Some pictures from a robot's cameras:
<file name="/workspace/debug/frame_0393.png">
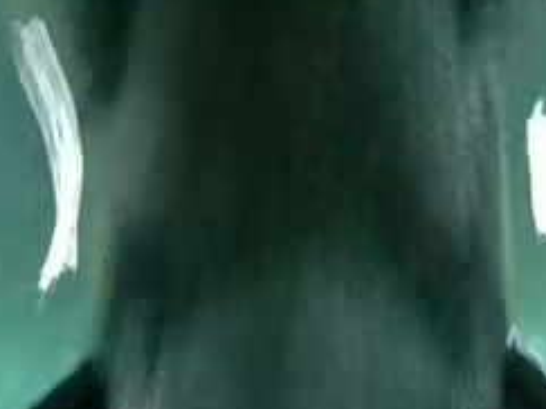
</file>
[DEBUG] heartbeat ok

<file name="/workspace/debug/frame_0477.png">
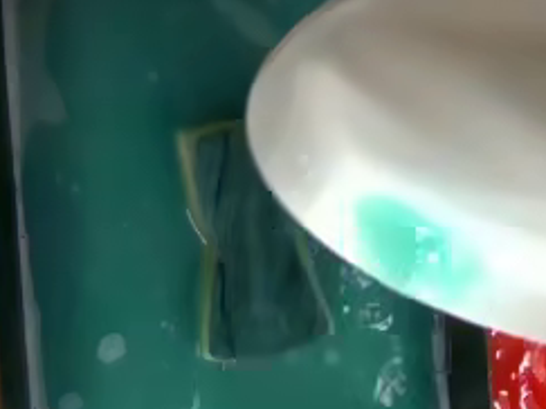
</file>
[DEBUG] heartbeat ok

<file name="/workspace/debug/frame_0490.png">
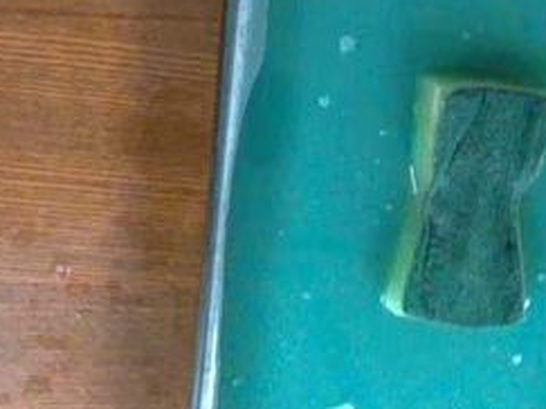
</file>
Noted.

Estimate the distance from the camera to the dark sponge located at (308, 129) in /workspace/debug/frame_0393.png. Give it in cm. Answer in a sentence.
Its depth is about 8.2 cm.
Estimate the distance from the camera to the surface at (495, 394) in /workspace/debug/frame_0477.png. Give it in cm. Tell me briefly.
34.2 cm from the camera.
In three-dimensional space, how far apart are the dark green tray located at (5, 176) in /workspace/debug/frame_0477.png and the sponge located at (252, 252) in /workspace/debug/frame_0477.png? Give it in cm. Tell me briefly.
About 10.0 cm apart.
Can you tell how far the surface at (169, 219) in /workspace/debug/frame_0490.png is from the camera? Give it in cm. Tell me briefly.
Looks like 29.3 cm.
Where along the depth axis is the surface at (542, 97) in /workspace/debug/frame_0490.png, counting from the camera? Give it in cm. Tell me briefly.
Looks like 26.8 cm.
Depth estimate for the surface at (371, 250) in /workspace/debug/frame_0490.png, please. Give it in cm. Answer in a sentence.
Its depth is about 29.3 cm.
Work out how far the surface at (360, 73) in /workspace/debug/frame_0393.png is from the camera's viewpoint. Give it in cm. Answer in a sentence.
It's roughly 8.1 cm from the lens.
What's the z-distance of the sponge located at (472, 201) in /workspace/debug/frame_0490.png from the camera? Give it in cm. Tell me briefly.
Estimated at 27.8 cm.
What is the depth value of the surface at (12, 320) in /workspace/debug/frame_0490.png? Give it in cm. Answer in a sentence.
It's about 29.6 cm away.
